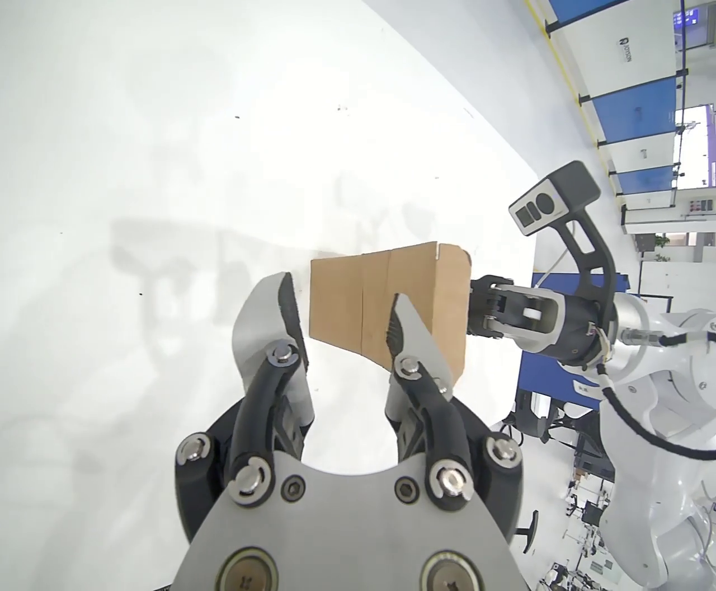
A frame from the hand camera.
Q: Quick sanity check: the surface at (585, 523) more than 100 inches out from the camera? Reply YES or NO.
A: YES.
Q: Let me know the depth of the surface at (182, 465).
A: Approx. 2.6 inches.
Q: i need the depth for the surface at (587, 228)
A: Approx. 7.8 inches.
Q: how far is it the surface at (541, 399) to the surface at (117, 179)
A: Approx. 108.3 inches.
